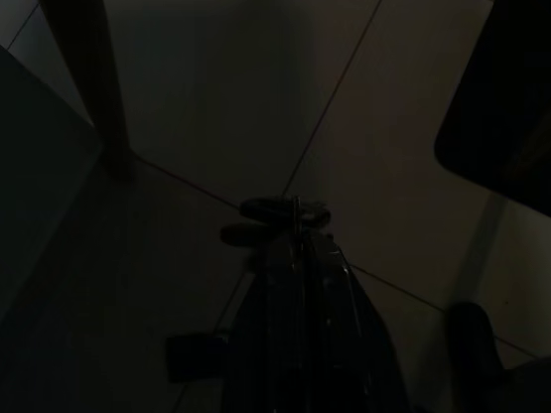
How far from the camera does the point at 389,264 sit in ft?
2.124

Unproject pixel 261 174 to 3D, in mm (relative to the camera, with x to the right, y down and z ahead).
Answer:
(-23, -53, 662)

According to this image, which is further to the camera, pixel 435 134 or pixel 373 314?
pixel 435 134

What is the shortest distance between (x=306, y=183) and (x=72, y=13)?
0.432 m

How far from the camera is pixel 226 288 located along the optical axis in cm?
62.9

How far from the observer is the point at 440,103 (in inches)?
28.01

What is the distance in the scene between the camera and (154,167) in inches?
25.67

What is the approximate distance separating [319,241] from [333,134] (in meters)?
0.610

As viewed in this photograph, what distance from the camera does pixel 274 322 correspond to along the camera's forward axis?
74 mm

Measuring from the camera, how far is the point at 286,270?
0.084 metres

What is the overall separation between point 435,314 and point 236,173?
1.289 feet

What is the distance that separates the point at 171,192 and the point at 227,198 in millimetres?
93

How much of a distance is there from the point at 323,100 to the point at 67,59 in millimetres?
442

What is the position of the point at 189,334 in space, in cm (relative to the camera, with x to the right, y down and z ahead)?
(-13.3, 19.8, 61.7)

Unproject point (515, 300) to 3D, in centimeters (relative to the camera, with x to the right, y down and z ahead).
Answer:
(39.2, 15.3, 64.9)

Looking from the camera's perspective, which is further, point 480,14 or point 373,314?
point 480,14

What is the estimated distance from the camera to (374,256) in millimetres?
648

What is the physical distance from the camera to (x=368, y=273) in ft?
2.112

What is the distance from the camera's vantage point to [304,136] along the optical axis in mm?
681

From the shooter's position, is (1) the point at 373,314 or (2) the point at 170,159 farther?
(2) the point at 170,159

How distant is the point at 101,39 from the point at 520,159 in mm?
609
